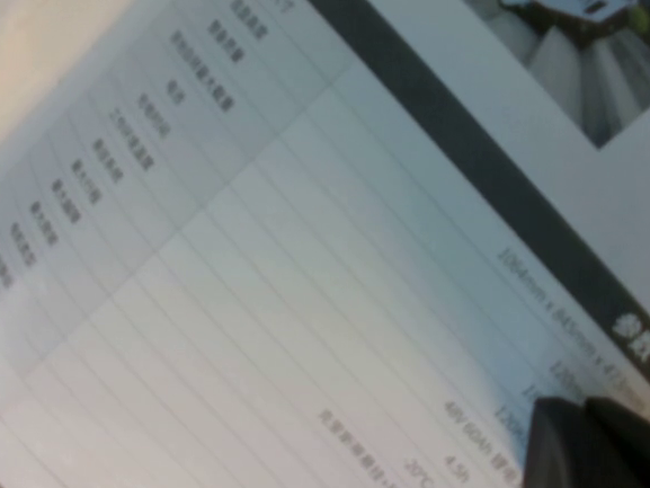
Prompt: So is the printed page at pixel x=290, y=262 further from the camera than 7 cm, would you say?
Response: yes

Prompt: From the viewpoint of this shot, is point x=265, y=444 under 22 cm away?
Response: yes

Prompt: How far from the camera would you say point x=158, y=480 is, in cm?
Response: In this image, the depth of point x=158, y=480 is roughly 13.2 cm.

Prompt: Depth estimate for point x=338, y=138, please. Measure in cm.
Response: In camera coordinates, point x=338, y=138 has a depth of 12.4 cm.

